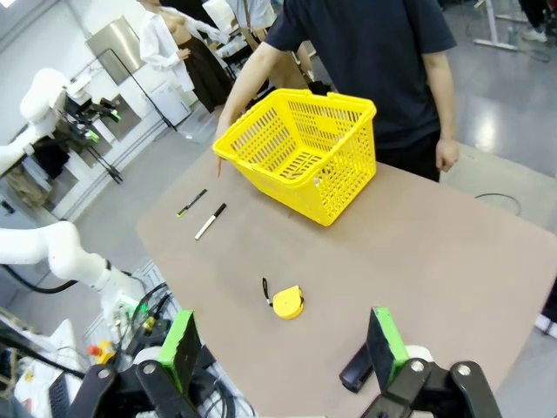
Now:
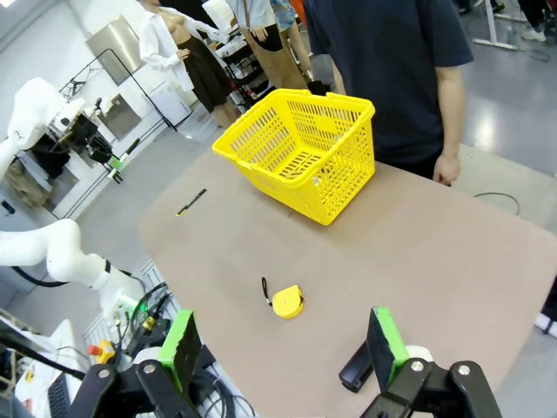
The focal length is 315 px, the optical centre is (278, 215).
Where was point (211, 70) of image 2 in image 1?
[211, 70]
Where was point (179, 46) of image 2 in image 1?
[180, 46]
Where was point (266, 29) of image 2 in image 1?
[267, 29]
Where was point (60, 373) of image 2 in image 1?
[60, 373]
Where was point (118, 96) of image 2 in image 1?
[118, 96]
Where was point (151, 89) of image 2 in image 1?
[152, 89]
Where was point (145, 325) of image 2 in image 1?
[146, 325]
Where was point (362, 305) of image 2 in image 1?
[362, 305]
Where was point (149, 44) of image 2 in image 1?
[149, 44]
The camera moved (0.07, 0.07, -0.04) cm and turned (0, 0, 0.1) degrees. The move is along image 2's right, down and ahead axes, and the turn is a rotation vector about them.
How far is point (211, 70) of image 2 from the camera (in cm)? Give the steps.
In image 1: (211, 70)
Lens distortion: too large to triangulate
Depth ≈ 216.4 cm
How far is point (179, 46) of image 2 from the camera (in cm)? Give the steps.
In image 1: (180, 46)
Lens distortion: too large to triangulate
Depth ≈ 206.1 cm
